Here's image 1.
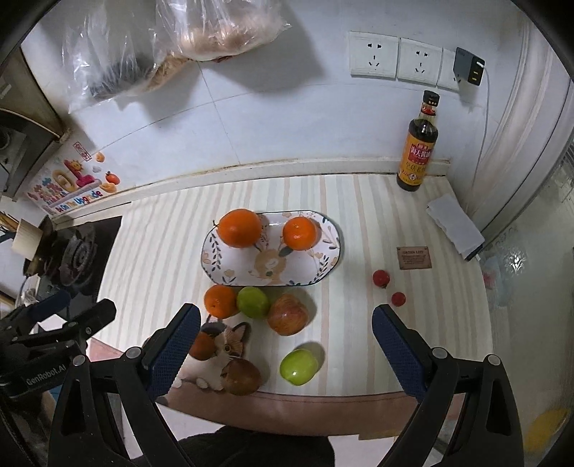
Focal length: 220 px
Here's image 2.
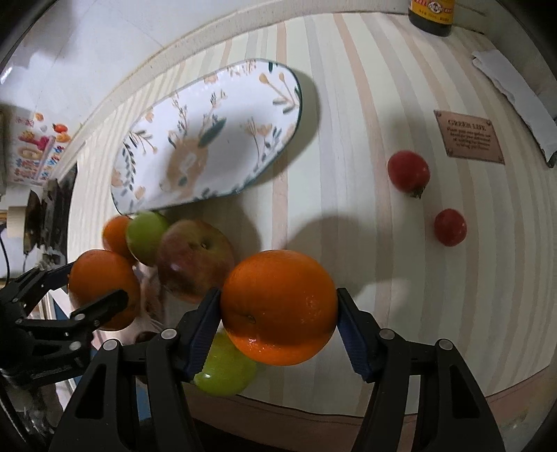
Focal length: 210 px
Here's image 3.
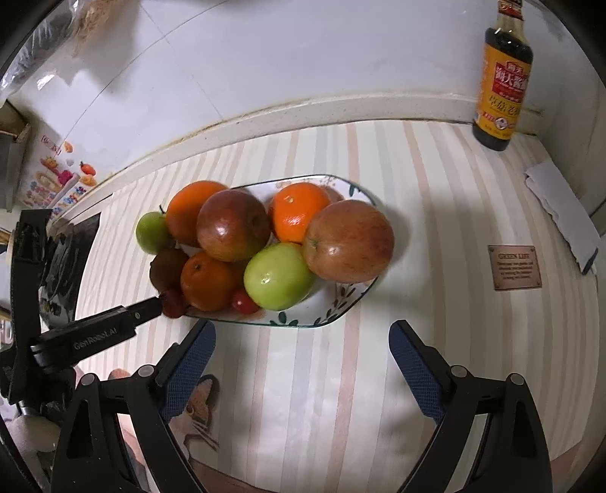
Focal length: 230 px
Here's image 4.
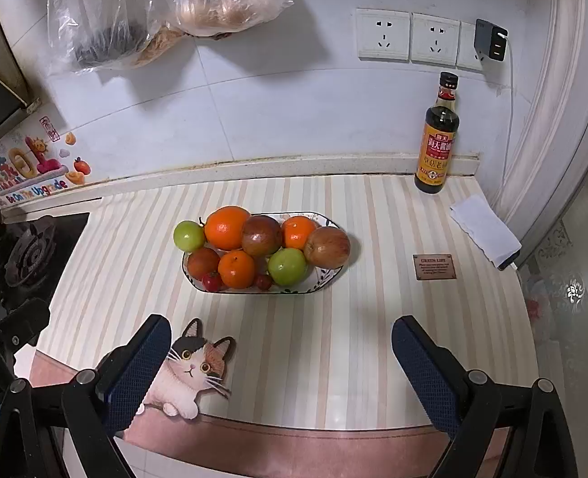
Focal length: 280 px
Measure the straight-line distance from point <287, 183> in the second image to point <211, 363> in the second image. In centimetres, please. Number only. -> 15.1
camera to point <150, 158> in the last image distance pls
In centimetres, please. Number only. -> 56.4
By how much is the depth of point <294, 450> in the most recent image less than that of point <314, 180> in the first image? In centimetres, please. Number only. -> 22.5
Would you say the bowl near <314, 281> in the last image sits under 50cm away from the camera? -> yes
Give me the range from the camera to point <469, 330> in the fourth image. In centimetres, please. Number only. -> 34.6
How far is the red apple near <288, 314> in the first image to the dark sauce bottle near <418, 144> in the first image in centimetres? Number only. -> 38.9
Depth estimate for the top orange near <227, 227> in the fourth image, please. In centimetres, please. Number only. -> 42.6
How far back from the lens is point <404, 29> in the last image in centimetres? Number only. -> 31.5
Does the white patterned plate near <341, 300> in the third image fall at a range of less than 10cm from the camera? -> no
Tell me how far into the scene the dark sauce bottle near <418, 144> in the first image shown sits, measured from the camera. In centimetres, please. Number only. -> 33.9
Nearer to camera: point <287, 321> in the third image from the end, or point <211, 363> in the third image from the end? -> point <287, 321> in the third image from the end
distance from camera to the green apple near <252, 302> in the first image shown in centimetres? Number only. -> 34.7
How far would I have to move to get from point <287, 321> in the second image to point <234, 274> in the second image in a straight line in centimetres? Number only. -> 3.5
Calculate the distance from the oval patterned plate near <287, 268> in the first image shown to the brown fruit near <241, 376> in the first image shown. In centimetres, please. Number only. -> 20.7
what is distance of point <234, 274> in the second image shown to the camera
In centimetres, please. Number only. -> 10.2
